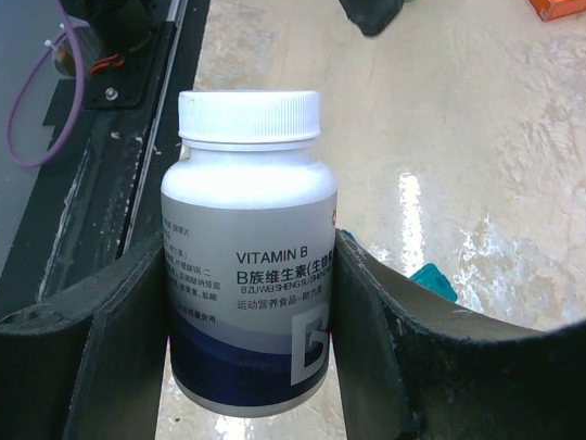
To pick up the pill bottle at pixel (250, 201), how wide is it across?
around 1.8 in
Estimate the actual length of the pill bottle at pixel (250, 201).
around 3.3 in
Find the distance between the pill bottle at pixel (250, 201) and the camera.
around 3.9 in
